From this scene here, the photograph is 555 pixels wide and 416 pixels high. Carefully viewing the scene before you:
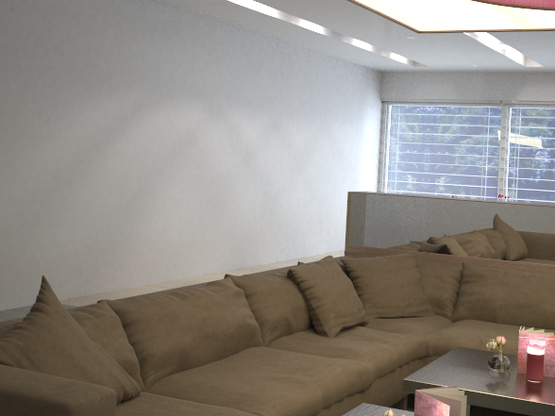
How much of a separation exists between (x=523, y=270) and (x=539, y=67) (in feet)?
20.8

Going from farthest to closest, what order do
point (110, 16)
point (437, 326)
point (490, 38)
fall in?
point (490, 38) > point (110, 16) > point (437, 326)

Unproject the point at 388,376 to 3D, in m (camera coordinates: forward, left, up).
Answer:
(3.62, -0.48, -0.72)

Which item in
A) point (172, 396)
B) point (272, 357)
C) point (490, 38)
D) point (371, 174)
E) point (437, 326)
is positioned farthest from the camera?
point (371, 174)

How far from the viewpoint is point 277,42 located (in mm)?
9240

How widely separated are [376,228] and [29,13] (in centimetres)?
306

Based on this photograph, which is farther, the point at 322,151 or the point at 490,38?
the point at 322,151

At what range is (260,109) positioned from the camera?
902 centimetres

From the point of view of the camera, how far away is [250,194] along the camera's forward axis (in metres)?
8.99

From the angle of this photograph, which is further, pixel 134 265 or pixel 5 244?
pixel 134 265

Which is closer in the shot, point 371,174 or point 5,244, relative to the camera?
point 5,244

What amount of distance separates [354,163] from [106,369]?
29.1 ft

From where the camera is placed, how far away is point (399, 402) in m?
3.99

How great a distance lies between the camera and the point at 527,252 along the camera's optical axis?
4551 mm

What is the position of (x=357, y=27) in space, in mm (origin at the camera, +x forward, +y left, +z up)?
(8030, -778, 1762)

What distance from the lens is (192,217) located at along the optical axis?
8.10 m

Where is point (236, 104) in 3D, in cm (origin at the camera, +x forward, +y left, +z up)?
(860, 42, 107)

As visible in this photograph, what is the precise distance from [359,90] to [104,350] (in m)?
8.92

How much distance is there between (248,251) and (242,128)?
1.33 metres

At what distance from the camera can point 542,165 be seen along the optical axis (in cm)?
1093

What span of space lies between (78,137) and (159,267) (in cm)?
159

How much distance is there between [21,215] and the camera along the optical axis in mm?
6254

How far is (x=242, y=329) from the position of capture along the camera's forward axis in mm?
3408
